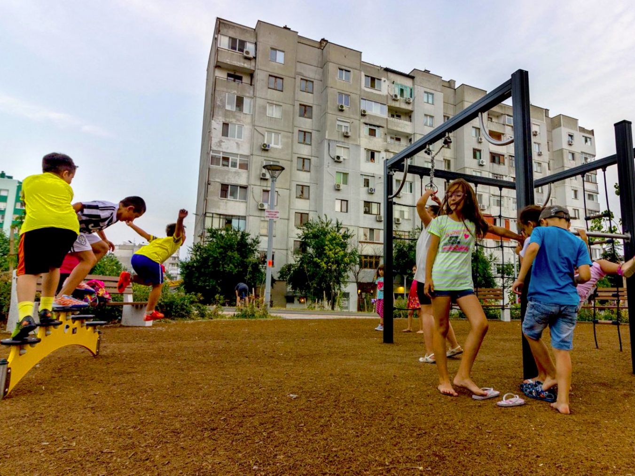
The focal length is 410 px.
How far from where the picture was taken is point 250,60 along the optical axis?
32570mm

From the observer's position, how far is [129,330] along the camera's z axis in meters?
7.70

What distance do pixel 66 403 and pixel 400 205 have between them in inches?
1320

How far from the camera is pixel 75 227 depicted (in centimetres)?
372

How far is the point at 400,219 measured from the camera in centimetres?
3465

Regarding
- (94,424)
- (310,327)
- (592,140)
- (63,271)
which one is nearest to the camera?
(94,424)

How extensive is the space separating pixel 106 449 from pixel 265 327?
6.41m

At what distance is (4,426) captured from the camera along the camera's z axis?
2385 mm

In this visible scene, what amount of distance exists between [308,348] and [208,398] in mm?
2629

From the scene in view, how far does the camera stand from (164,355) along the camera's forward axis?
477 cm

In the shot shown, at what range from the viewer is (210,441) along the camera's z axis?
217cm

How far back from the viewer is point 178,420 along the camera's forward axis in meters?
2.47

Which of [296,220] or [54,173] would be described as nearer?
[54,173]

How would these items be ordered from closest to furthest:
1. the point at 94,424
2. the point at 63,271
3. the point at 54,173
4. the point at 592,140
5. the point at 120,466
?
the point at 120,466
the point at 94,424
the point at 54,173
the point at 63,271
the point at 592,140

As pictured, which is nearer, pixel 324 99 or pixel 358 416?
pixel 358 416

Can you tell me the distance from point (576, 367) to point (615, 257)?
8.97 ft

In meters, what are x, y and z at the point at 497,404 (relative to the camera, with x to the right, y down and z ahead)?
(1.26, 1.16, 2.81)

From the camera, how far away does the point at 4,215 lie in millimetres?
79253

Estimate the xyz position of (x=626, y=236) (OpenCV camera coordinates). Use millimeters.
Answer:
(3059, -15, 3948)

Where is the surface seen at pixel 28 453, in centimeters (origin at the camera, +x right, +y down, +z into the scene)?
(-139, 104, 203)

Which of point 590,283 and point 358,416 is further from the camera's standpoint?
point 590,283

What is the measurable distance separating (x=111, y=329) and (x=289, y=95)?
2930 centimetres

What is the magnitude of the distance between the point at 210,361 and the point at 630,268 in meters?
4.00
